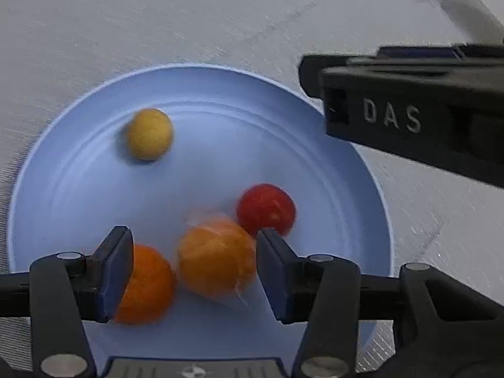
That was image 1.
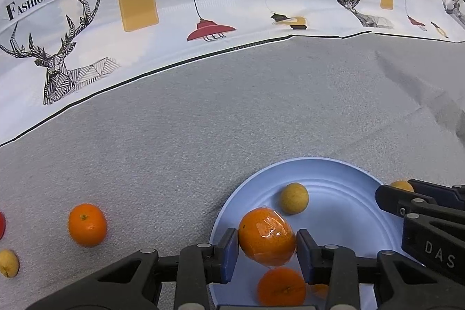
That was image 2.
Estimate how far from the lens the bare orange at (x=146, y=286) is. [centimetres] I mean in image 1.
18.8
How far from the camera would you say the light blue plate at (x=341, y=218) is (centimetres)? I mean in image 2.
24.7
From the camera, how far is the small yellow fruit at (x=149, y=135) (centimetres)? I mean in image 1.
24.0
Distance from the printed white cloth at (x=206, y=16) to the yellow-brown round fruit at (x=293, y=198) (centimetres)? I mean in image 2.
34.8
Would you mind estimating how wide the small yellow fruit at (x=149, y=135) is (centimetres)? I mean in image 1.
2.8
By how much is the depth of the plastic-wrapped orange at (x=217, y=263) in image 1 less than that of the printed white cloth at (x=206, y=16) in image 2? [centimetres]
18.5
